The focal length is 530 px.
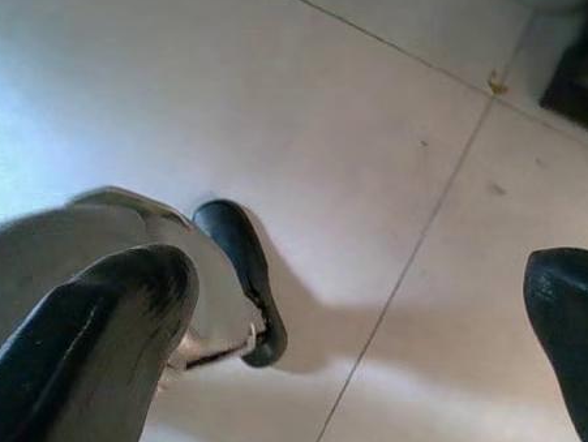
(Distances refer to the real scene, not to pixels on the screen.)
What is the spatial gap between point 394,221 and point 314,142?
0.419ft

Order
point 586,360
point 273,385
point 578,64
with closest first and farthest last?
point 586,360
point 578,64
point 273,385

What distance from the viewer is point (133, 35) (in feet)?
1.950

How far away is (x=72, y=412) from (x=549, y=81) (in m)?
0.628

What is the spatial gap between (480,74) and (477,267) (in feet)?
0.722

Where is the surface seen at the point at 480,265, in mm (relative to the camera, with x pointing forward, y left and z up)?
(601, -216, -51)

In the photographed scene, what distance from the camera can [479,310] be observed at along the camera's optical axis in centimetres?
60.5

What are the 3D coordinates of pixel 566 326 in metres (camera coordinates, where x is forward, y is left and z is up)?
(0.085, -0.045, -0.018)

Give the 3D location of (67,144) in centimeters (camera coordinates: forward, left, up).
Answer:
(61.1, 25.6, 8.8)

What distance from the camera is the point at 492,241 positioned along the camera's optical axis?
59.8 cm

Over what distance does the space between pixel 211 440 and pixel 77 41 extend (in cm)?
48.6

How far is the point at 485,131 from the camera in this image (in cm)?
58.5

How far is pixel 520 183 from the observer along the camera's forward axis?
589mm

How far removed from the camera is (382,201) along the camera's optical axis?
0.600 m

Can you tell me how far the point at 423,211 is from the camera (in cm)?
59.9

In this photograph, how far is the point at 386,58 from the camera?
58.1 centimetres

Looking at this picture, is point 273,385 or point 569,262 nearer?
point 569,262

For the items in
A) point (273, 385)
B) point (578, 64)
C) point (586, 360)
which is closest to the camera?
point (586, 360)

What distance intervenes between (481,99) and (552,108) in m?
0.080

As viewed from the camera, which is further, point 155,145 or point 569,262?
point 155,145

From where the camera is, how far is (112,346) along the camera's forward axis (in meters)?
0.074

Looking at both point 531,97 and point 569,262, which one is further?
point 531,97

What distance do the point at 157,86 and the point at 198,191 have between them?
0.125 m
